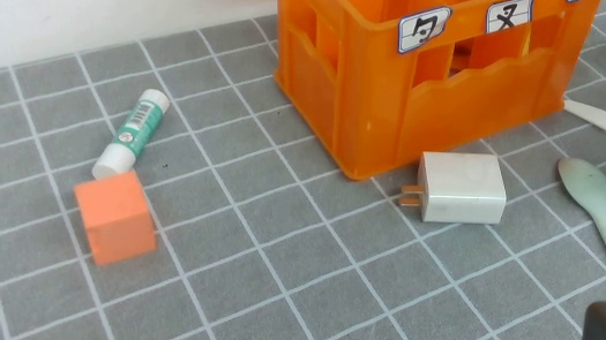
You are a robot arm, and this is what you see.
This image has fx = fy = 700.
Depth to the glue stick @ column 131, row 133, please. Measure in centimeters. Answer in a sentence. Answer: The glue stick @ column 131, row 133 has a depth from the camera of 48.6 centimeters.
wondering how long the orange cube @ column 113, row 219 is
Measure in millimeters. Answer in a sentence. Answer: The estimated length of the orange cube @ column 113, row 219 is 51 millimeters.
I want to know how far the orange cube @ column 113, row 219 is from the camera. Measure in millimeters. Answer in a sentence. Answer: The range from the camera to the orange cube @ column 113, row 219 is 410 millimeters.
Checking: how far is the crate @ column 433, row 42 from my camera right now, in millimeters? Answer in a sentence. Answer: From the lens, the crate @ column 433, row 42 is about 443 millimeters away.
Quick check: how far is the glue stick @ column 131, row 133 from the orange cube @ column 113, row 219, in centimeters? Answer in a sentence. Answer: The direct distance between the glue stick @ column 131, row 133 and the orange cube @ column 113, row 219 works out to 9.5 centimeters.
